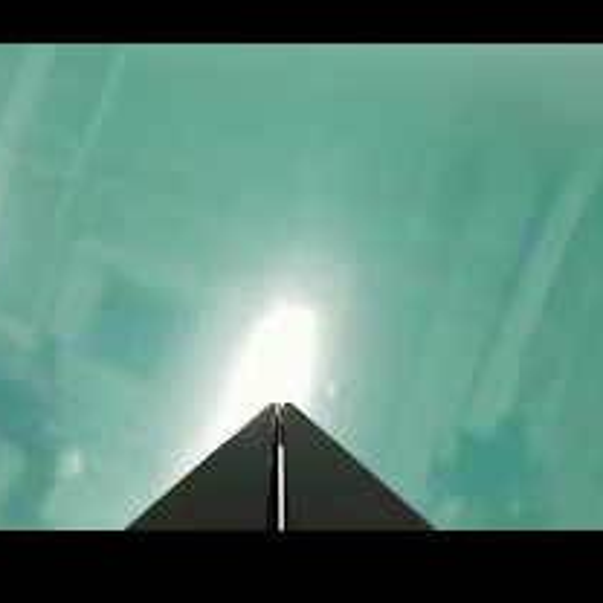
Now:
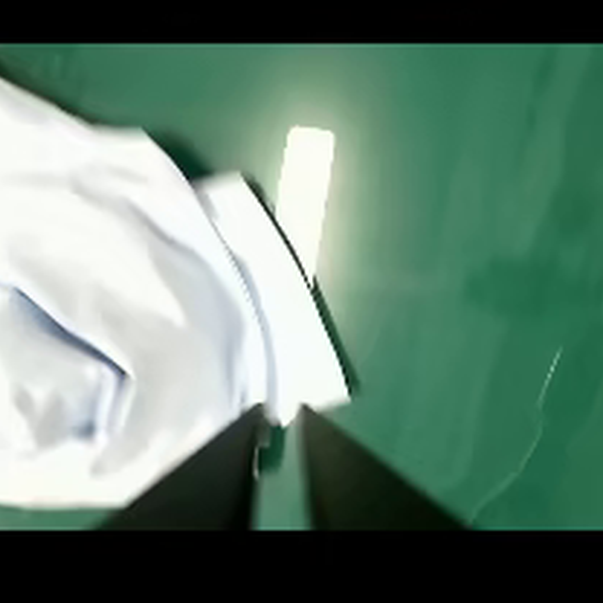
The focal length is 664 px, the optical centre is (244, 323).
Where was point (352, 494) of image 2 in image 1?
on the gripper
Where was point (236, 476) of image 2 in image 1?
on the gripper
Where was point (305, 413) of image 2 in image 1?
on the gripper
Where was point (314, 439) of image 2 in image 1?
on the gripper
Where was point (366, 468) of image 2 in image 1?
on the gripper
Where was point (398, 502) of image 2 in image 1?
on the gripper
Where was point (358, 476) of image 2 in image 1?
on the gripper
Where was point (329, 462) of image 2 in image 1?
on the gripper
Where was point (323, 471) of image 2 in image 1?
on the gripper
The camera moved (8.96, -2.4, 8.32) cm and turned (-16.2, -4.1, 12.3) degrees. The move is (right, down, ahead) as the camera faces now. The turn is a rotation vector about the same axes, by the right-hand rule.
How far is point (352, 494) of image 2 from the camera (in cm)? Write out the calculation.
Same point in image 1: it moves with the camera, so can't triangulate
Estimated depth ≈ 11.5 cm
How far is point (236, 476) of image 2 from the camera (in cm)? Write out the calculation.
Same point in image 1: it moves with the camera, so can't triangulate
Estimated depth ≈ 12.6 cm
